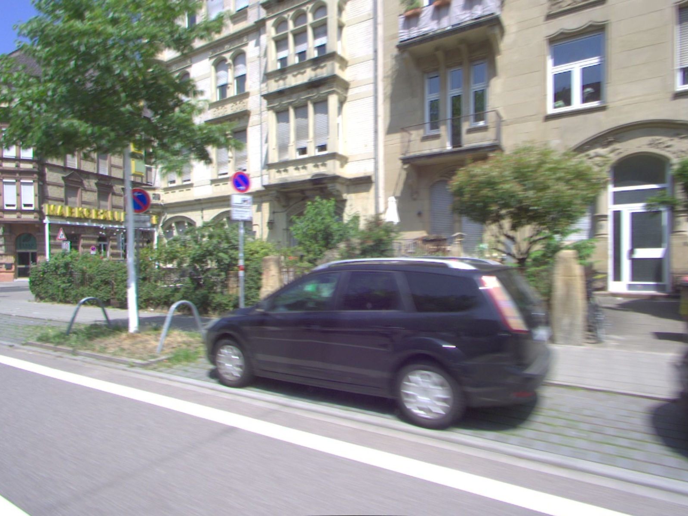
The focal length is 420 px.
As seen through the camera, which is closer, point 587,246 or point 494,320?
point 494,320

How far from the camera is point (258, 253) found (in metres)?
11.3

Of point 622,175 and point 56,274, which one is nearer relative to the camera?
point 622,175

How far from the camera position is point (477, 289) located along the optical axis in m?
3.72

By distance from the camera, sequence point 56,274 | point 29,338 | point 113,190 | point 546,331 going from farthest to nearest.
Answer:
1. point 113,190
2. point 56,274
3. point 29,338
4. point 546,331

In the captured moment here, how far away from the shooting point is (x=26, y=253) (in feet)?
134

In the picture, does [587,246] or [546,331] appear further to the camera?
[587,246]

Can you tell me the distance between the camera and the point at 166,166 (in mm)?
7547

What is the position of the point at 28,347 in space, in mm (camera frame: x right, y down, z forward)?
(-6101, 1670, 8311)

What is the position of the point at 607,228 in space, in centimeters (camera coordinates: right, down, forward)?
(753, -80, 1185)

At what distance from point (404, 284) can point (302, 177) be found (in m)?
12.9

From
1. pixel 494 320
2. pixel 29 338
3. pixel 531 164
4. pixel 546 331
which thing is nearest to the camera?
pixel 494 320

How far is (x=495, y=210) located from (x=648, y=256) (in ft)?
22.3

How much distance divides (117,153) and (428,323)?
19.8 ft

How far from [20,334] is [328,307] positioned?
8799 mm

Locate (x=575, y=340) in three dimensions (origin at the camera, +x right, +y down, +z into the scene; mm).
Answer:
(3834, 1309, 6866)

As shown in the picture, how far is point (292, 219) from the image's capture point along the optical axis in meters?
18.1

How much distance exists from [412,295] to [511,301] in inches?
35.1

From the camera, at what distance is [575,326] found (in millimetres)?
6864

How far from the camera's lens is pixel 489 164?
8.21 m

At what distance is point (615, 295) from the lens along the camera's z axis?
11.5m

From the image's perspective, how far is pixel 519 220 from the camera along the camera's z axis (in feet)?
26.8

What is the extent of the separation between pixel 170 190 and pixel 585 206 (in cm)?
1999
